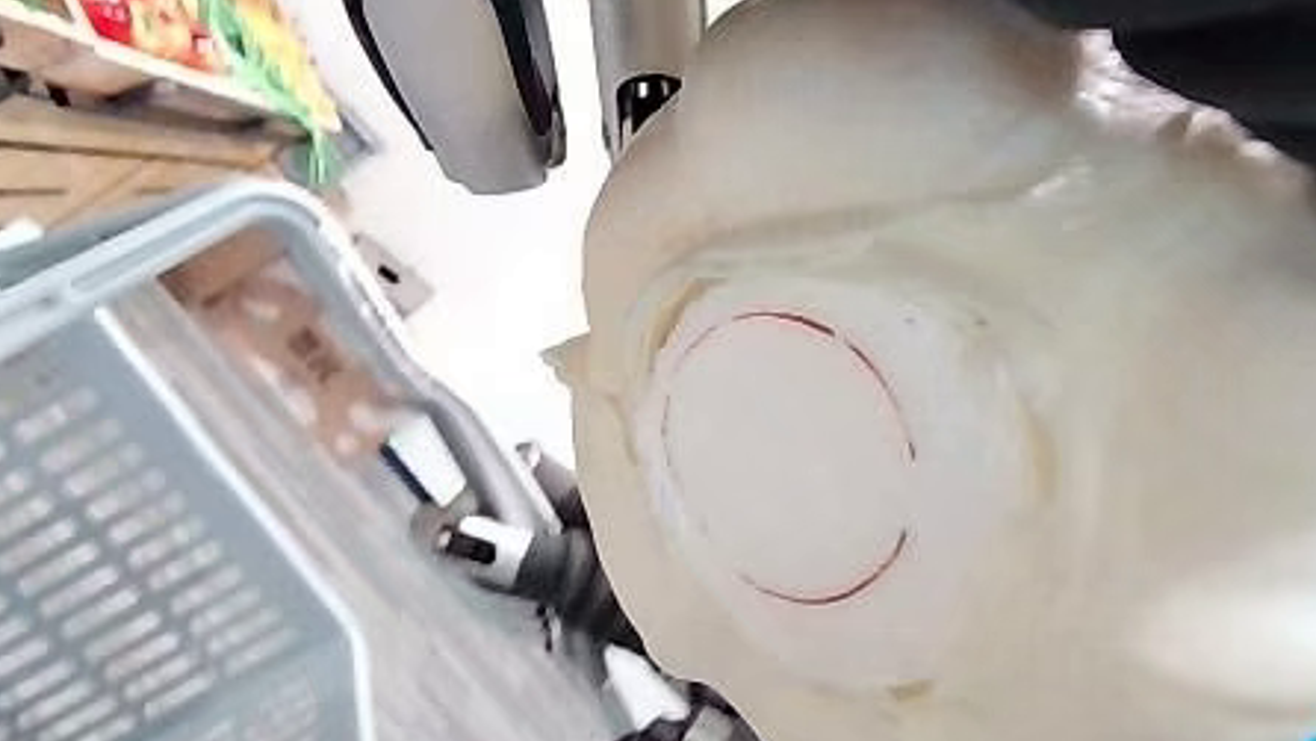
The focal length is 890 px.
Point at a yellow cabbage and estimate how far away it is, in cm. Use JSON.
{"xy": [966, 473], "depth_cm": 8.3}
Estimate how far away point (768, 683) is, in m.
0.109
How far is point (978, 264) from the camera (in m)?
0.081
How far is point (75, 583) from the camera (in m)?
0.383
